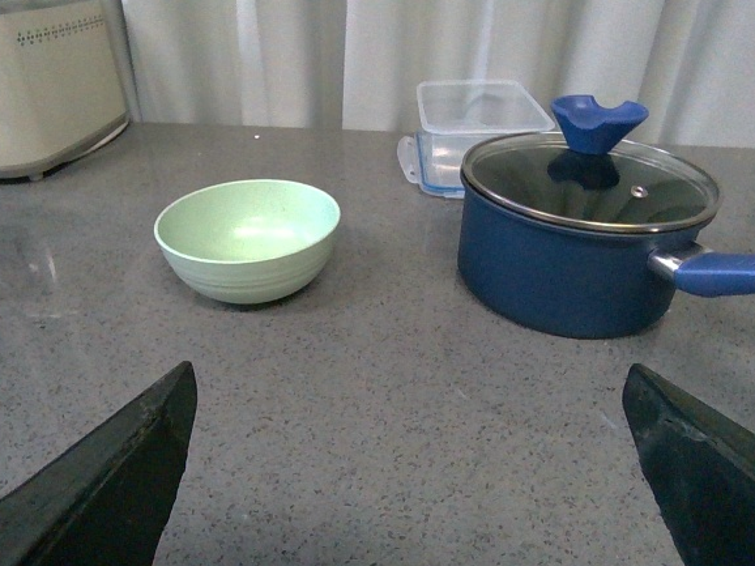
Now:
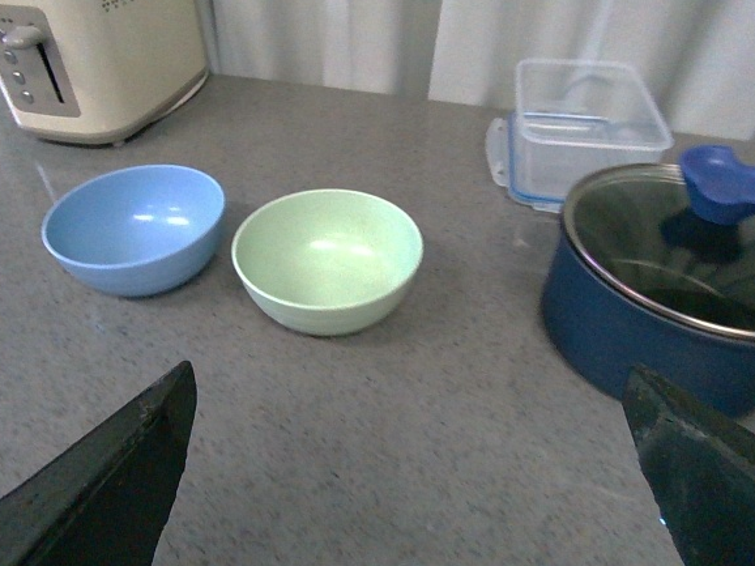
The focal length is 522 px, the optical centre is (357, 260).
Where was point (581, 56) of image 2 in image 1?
[473, 77]
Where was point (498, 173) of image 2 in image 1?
[410, 173]
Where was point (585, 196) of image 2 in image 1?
[482, 154]
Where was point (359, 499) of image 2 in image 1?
[295, 436]
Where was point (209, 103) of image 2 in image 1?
[130, 144]
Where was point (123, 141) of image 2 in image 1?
[41, 175]
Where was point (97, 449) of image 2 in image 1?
on the gripper
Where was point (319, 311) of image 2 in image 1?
[242, 266]
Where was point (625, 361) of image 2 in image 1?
[534, 284]
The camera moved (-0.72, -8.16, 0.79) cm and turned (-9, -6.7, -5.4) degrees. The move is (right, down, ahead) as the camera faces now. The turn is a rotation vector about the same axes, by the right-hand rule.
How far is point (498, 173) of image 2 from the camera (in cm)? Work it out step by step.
Match in image 1: (410, 173)
Lens distortion: small
With the camera's turn undone = (410, 173) rotated by (9, 6.7, 5.4) degrees = (489, 92)
Shift in y = 92 − 173 = -81 px
Pixels from centre = 92 − 260 = -168 px
Depth = (focal length × move down − pixels from centre × move ahead) / shift = (522 × (-8.16) − (-168) × 0.79) / (-81) = (-4259.52 − (-132.72)) / (-81) = -4126.8 / (-81) = 50.9 cm
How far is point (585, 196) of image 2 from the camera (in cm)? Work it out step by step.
Match in image 1: (482, 154)
Lens distortion: small
With the camera's turn undone = (482, 154) rotated by (9, 6.7, 5.4) degrees = (571, 76)
Shift in y = 76 − 196 = -120 px
Pixels from centre = 76 − 260 = -184 px
Depth = (focal length × move down − pixels from centre × move ahead) / shift = (522 × (-8.16) − (-184) × 0.79) / (-120) = (-4259.52 − (-145.36)) / (-120) = -4114.16 / (-120) = 34.3 cm
